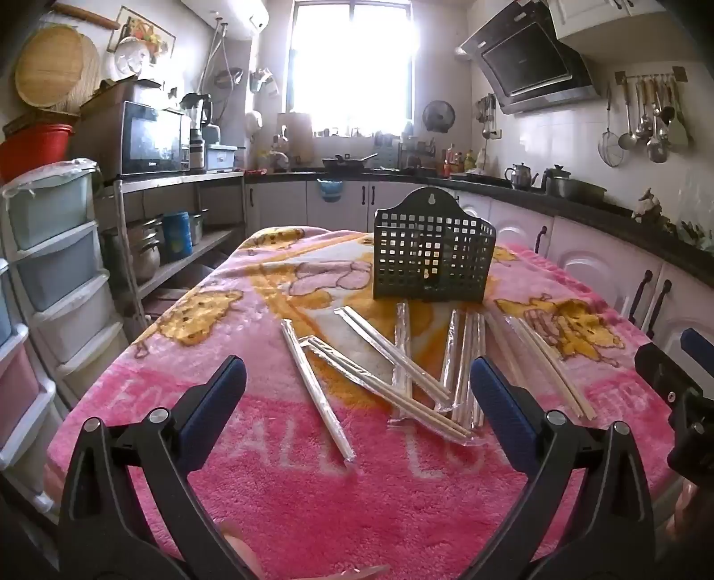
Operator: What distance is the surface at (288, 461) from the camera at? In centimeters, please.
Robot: 16 centimeters
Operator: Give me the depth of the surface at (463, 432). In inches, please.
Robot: 7 inches
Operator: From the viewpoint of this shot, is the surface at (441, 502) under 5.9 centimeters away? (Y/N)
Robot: N
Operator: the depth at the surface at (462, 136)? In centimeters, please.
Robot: 207 centimeters
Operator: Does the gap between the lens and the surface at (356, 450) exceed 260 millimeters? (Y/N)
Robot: N
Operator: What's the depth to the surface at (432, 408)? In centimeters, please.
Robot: 21 centimeters
